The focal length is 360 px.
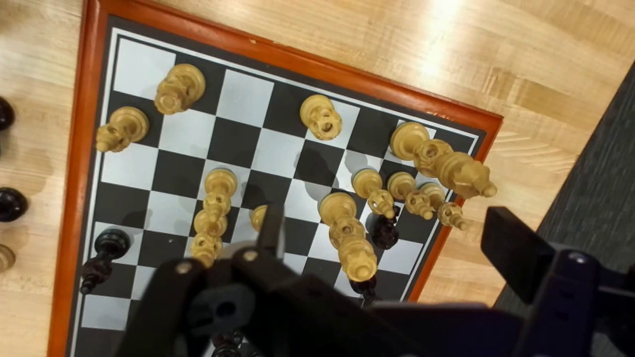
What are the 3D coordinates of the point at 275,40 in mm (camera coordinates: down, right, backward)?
(-117, -36, -308)

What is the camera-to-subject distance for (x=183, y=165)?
316 mm

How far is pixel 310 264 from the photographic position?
37.4cm

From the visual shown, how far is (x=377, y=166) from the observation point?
34.7cm

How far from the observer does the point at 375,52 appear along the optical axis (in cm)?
32.7

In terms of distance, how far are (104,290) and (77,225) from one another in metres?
0.07

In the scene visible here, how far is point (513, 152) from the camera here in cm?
38.9

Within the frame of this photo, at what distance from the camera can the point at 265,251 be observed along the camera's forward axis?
118mm

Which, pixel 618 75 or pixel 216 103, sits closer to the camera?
pixel 216 103

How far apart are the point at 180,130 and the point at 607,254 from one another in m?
2.37

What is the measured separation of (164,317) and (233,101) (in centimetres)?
24.0

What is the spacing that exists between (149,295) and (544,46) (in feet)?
1.31

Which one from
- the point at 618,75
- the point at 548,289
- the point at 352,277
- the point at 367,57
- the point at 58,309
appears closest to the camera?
the point at 548,289

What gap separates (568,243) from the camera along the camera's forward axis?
73.49 inches

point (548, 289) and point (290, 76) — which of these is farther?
point (290, 76)

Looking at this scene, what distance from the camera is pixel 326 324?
0.261 feet

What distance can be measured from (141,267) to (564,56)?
459 mm

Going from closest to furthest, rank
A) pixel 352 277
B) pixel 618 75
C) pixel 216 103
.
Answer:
pixel 352 277 → pixel 216 103 → pixel 618 75

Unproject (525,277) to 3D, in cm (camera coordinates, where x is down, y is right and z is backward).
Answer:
(3.5, 7.3, -12.9)

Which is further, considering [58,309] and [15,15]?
[58,309]

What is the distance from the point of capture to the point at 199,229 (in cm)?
32.3

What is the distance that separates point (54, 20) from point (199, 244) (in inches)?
8.02

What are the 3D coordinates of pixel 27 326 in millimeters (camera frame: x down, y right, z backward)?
(150, -296, -370)
